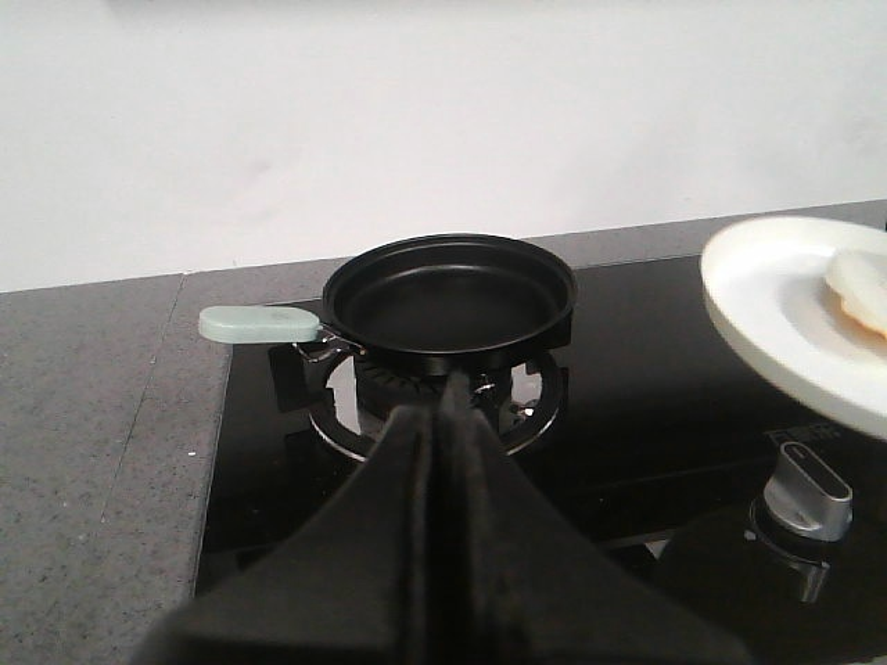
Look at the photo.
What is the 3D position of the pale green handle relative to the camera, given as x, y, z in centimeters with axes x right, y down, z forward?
(-11.1, 1.2, 35.2)
